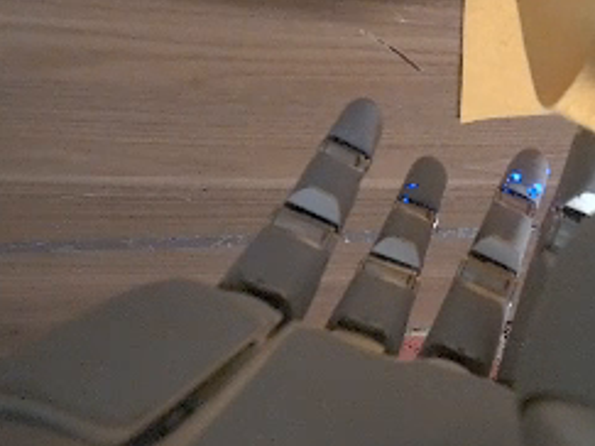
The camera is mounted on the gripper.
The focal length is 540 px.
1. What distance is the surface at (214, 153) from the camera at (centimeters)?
35.0 centimeters
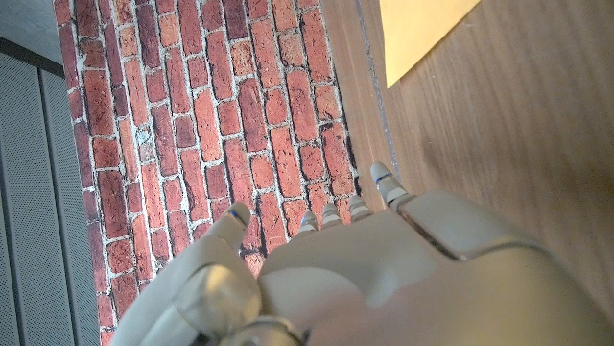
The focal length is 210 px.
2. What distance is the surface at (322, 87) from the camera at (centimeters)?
58.2 centimeters
